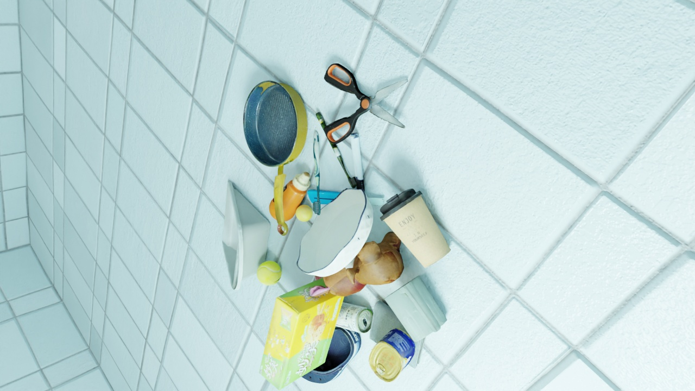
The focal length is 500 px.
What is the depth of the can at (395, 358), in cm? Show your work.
Opposite edges: (408, 335), (375, 374)
Real size across the line of sight ≈ 10.6 cm
Size in pixels = sqrt((408 - 375)^2 + (374 - 335)^2) = 51 px
Distance from the camera = focal length * real size / size in pixels = 500 * 10.6 / 51 = 103.9 cm
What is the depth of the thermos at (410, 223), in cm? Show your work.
Opposite edges: (395, 194), (431, 264)
Real size across the line of sight ≈ 14.8 cm
Size in pixels = sqrt((431 - 395)^2 + (264 - 194)^2) = 79 px
Distance from the camera = focal length * real size / size in pixels = 500 * 14.8 / 79 = 93.7 cm
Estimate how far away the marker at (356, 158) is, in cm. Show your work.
Opposite edges: (354, 132), (360, 189)
Real size across the line of sight ≈ 11.9 cm
Size in pixels = sqrt((360 - 354)^2 + (189 - 132)^2) = 57 px
Distance from the camera = focal length * real size / size in pixels = 500 * 11.9 / 57 = 104.4 cm
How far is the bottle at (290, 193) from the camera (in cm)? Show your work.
Opposite edges: (304, 172), (275, 219)
Real size across the line of sight ≈ 13.2 cm
Size in pixels = sqrt((304 - 275)^2 + (219 - 172)^2) = 55 px
Distance from the camera = focal length * real size / size in pixels = 500 * 13.2 / 55 = 120.0 cm
